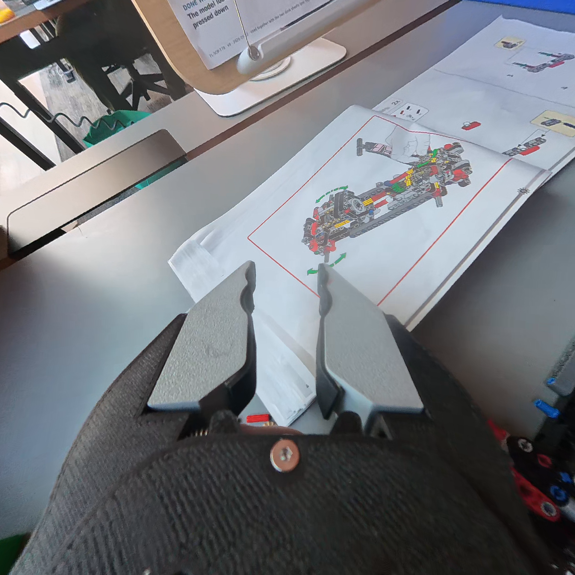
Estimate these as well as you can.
(1) In this image, which is closer: pixel (128, 184) or pixel (485, 135)?
[A] pixel (128, 184)
[B] pixel (485, 135)
Solution: B
(2) In this image, which is closer: pixel (568, 340) or pixel (154, 278)?
[A] pixel (154, 278)
[B] pixel (568, 340)
Solution: B
(3) In this image, which is closer: pixel (543, 75) or pixel (335, 207)?
[A] pixel (543, 75)
[B] pixel (335, 207)
Solution: B
(4) Give the depth of pixel (223, 2) relative to the camera.
[A] 18.9 inches
[B] 9.5 inches
[C] 4.7 inches
Solution: B
(5) how far apart pixel (543, 75) and pixel (154, 278)
[A] 35.8 inches
[B] 18.3 inches
Solution: B
(6) Estimate, in the real 3D scene, the distance from pixel (223, 2) to pixel (128, 184).
[A] 18.9 inches
[B] 8.8 inches
Solution: B
